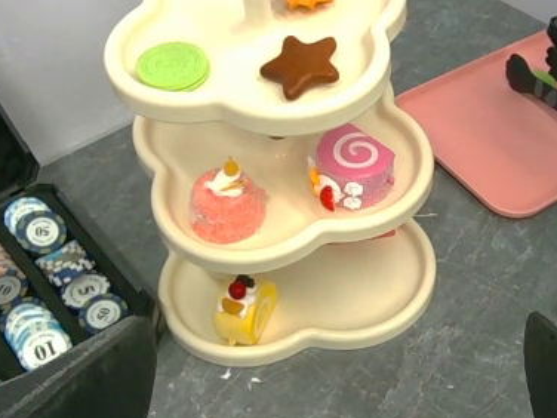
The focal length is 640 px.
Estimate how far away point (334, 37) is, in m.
0.40
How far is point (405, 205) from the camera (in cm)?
46.0
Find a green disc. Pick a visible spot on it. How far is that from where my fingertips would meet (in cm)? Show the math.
Where the fingertips would meet: pixel (336, 331), depth: about 14.9 cm
Green disc: pixel (171, 62), depth: about 39.5 cm
Forward = object depth - fingertip depth = 39.5 - 14.9 = 24.6 cm
Right of the fingertips: about -10.6 cm
Down from the fingertips: about -13.5 cm
Total distance = sqrt(forward^2 + right^2 + down^2) = sqrt(24.6^2 + (-10.6)^2 + (-13.5)^2) = 30.0 cm
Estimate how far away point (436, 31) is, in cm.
83.6
